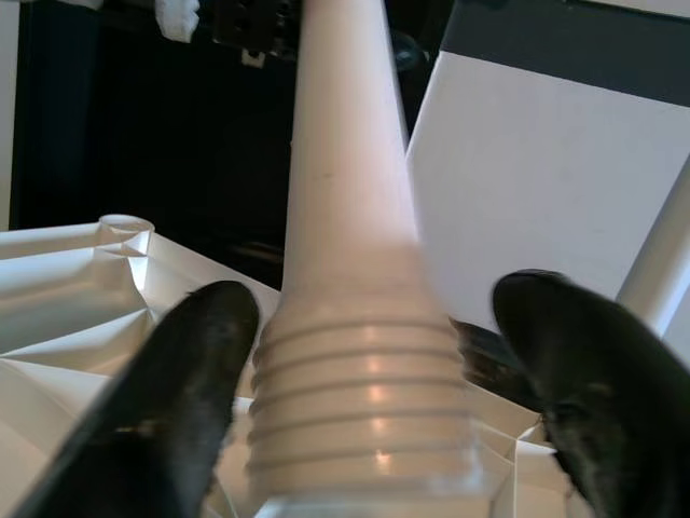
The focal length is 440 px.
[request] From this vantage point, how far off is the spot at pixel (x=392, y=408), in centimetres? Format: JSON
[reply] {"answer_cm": 6.9}
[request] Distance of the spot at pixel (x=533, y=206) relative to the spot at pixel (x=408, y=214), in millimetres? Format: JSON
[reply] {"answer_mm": 461}
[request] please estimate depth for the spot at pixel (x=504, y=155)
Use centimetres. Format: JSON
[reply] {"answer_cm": 52.4}
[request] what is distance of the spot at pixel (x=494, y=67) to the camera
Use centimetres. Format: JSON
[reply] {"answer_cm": 52.6}
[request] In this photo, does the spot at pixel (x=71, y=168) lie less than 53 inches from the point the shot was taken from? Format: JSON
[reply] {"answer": true}
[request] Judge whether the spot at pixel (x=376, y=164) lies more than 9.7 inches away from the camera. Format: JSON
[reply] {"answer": false}
